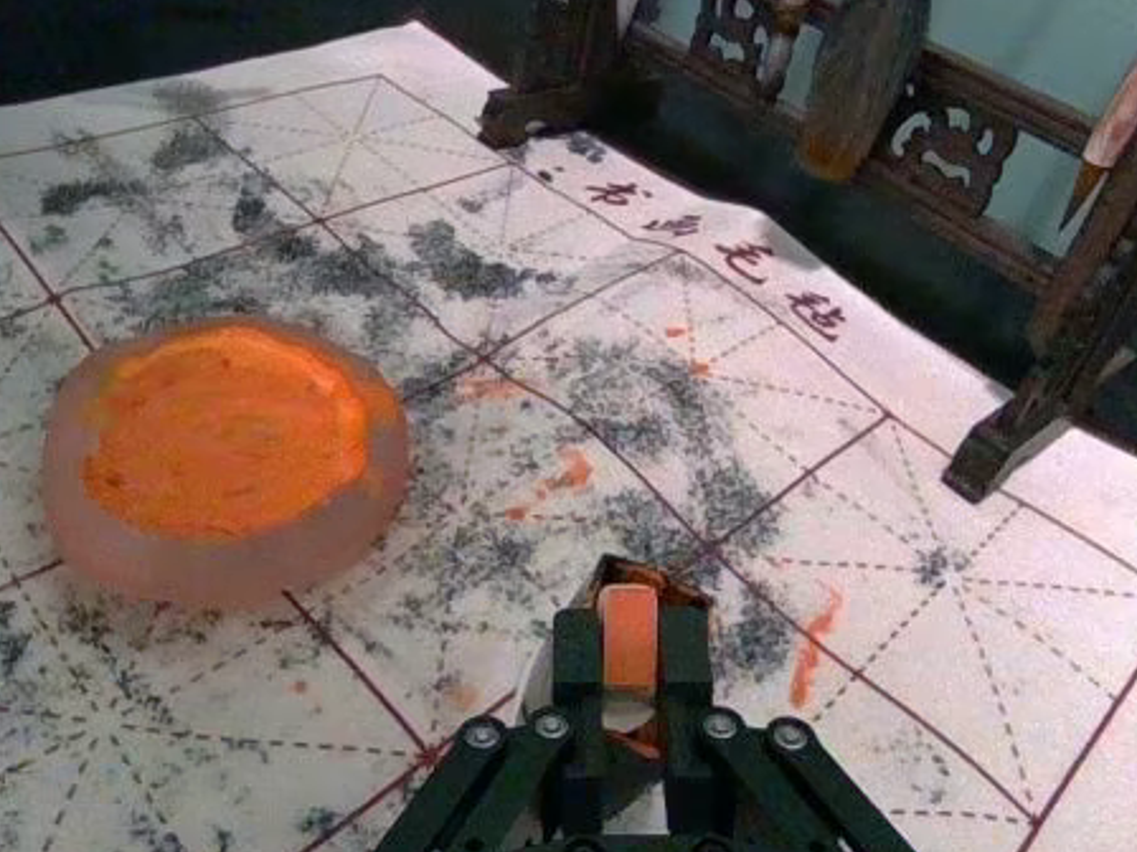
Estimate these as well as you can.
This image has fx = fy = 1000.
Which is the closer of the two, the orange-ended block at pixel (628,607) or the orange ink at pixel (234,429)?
orange-ended block
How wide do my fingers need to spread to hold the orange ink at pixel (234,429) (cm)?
7
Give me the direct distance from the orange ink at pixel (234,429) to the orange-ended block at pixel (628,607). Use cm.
15
